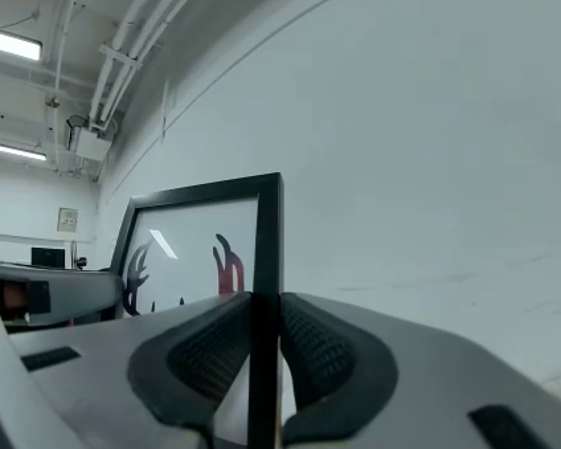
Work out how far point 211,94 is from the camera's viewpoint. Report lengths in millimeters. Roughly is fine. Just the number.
950
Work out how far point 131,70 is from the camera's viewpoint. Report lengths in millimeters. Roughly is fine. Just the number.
1160
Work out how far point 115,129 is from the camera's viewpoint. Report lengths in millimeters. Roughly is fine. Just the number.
2215
